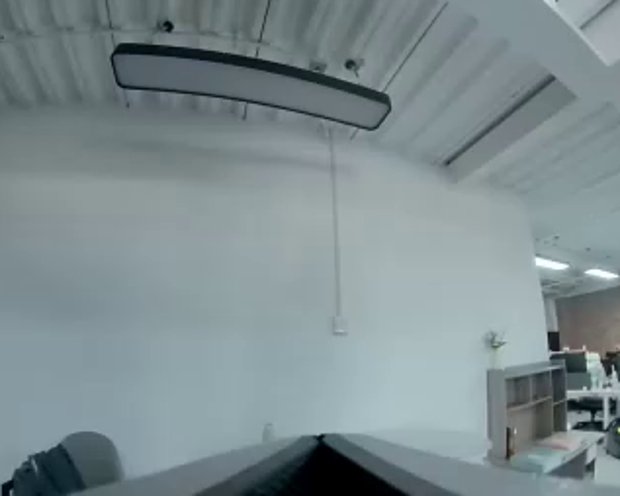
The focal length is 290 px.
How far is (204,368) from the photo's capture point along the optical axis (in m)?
1.213

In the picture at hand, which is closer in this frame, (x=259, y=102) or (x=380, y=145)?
(x=259, y=102)

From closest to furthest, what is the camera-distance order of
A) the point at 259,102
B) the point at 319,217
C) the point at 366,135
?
the point at 259,102, the point at 319,217, the point at 366,135

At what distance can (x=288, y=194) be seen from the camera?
165.2 cm

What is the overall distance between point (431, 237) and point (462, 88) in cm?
94.5

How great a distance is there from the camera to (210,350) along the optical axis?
1248 mm

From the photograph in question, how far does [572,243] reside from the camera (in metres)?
3.715

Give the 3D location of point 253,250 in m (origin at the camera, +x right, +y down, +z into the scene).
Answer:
(-0.286, 0.013, 1.473)

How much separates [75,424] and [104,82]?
1726 mm

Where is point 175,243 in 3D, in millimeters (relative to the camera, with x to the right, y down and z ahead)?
(-650, -32, 1354)

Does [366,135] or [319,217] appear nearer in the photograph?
[319,217]

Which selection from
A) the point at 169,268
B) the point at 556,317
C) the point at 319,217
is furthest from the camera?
the point at 556,317

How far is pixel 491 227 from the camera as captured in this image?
221.3 centimetres

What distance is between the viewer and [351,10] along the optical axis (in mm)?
1111

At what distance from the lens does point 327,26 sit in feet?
3.896

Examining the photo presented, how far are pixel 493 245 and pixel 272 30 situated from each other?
6.966 feet

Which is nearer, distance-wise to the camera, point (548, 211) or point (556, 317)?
point (548, 211)

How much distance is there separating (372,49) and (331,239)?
3.288ft

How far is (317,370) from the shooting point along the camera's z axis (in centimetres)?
138.2

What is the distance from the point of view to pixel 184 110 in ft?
5.292

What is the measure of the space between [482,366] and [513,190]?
172.0 cm

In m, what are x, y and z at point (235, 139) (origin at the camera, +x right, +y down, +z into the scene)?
(-0.428, -0.636, 1.657)

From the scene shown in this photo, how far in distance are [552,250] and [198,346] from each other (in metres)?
4.961
